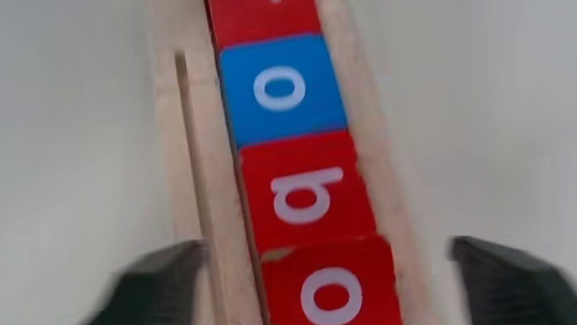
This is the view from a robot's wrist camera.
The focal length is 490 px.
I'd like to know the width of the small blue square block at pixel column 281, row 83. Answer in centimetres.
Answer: 2.8
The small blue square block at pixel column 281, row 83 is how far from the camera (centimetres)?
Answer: 12.5
